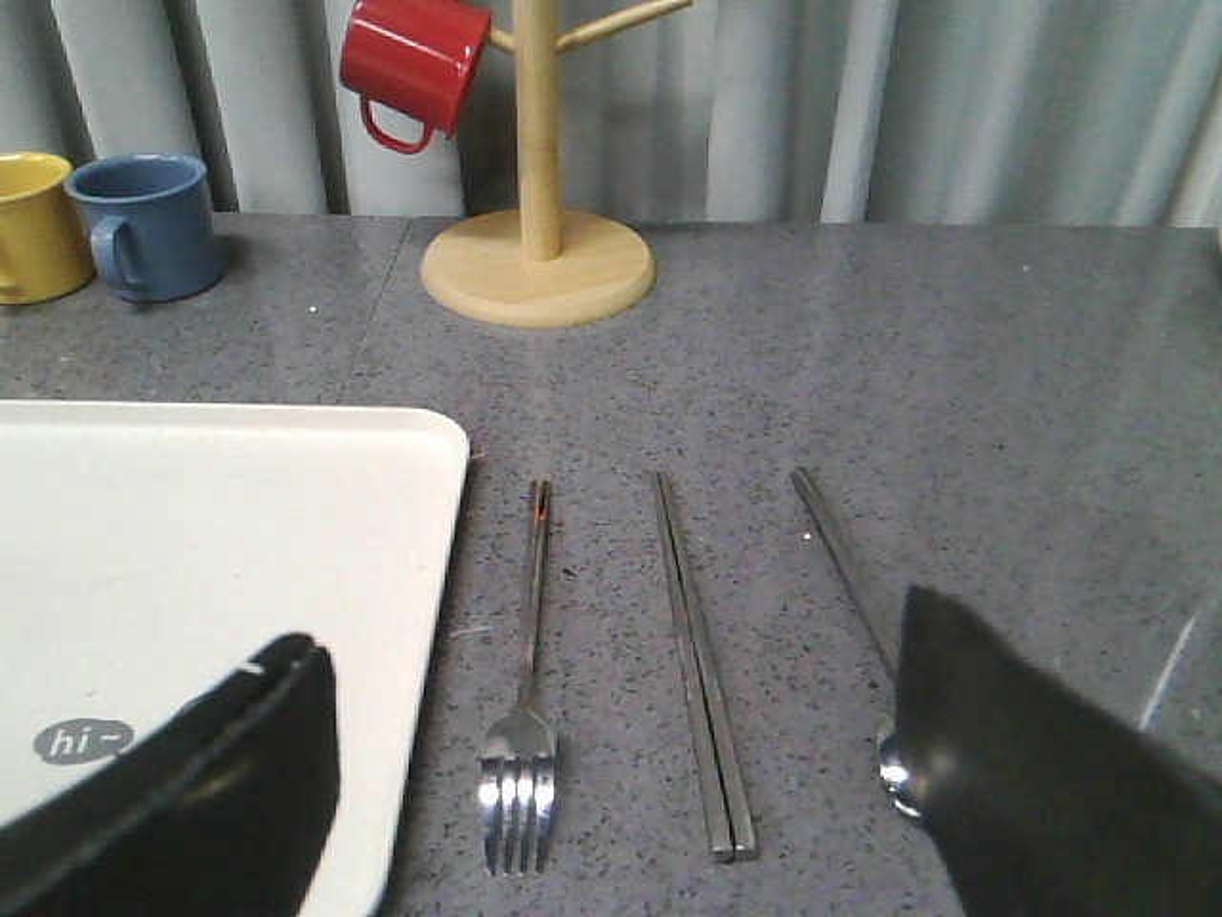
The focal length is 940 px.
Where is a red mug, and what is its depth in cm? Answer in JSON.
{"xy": [409, 58], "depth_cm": 51.2}
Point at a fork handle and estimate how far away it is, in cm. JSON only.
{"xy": [541, 488], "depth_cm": 43.0}
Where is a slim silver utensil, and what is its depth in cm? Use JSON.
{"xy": [520, 744], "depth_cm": 30.8}
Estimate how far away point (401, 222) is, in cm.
66.4
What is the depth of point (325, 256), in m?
0.617
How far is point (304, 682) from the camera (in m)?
0.103
